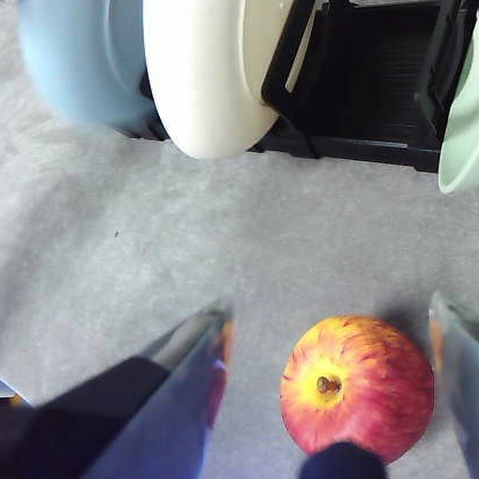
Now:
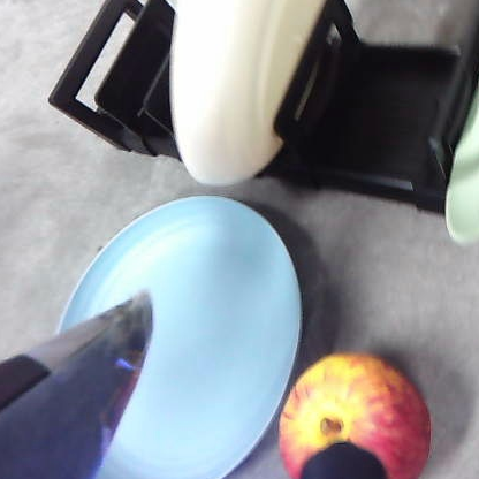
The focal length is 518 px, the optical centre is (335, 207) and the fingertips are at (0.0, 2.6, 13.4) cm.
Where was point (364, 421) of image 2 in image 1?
[357, 377]
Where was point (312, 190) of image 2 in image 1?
[313, 160]
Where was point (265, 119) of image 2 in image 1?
[251, 91]
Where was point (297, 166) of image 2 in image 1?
[295, 137]
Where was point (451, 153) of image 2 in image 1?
[444, 108]
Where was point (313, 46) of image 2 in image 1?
[298, 13]
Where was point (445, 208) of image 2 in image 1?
[438, 165]
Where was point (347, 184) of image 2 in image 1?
[345, 151]
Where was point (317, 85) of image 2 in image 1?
[309, 53]
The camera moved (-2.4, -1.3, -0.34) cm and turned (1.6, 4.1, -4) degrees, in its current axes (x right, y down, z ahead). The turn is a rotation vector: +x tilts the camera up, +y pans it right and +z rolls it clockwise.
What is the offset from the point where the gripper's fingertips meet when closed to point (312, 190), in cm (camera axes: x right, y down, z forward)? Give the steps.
Same point in image 1: (313, 160)
Lens distortion: small
Corrected for the turn = (313, 160) rotated by (-1.6, -4.1, 4) degrees = (279, 172)
Shift in x = 279 - 312 = -33 px
Pixels from centre = 279 - 335 = -56 px
Depth = (focal length · move right - pixels from centre · move ahead) / shift = (518 · (-2.4) - (-56) · (-0.34)) / (-33) = (-1243.2 - 19.04) / (-33) = -1262.24 / (-33) = 38.2 cm
Right of the camera = (x - centre x) · depth / focal length = (312 - 335) · 38.2 / 518 = -1.7 cm
Down from the camera = (y - centre y) · depth / focal length = (190 - 207) · 38.2 / 518 = -1.3 cm
From the fingertips = (right, down, depth) - fingertips = (-1.7, -1.3, 38.2) - (0.0, 2.6, 13.4) = (-1.7, -3.9, 24.8) cm
Between the fingers? no
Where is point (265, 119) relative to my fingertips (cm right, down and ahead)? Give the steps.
Same point in image 1: (251, 91)
Lens distortion: small
Corrected for the turn = (251, 91) rotated by (-1.6, -4.1, 4) degrees = (221, 98)
Shift in x = 221 - 265 = -44 px
Pixels from centre = 221 - 335 = -114 px
Depth = (focal length · move right - pixels from centre · move ahead) / shift = (518 · (-2.4) - (-114) · (-0.34)) / (-44) = (-1243.2 - 38.76) / (-44) = -1281.96 / (-44) = 29.1 cm
Right of the camera = (x - centre x) · depth / focal length = (265 - 335) · 29.1 / 518 = -3.9 cm
Down from the camera = (y - centre y) · depth / focal length = (119 - 207) · 29.1 / 518 = -4.9 cm
From the fingertips = (right, down, depth) - fingertips = (-3.9, -4.9, 29.1) - (0.0, 2.6, 13.4) = (-3.9, -7.5, 15.7) cm
Between the fingers? no
